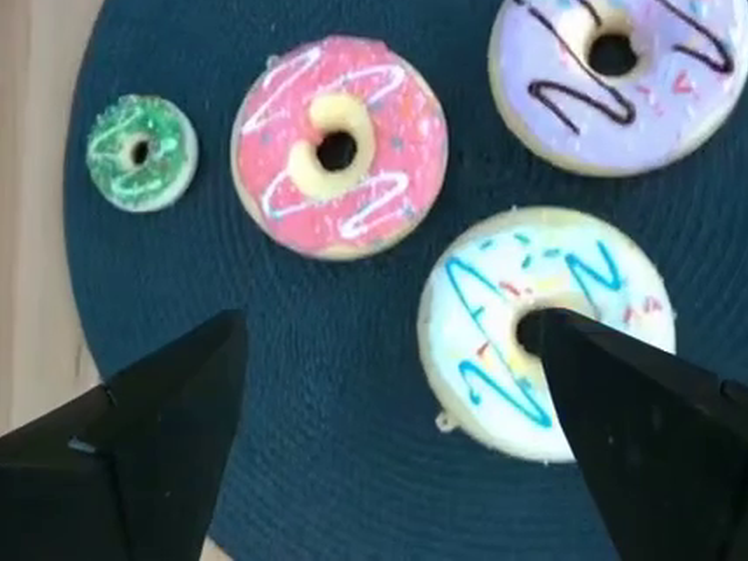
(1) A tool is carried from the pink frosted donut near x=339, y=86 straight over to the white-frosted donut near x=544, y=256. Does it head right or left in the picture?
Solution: Right
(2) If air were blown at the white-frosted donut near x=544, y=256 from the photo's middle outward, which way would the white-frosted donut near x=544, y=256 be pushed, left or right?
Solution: Right
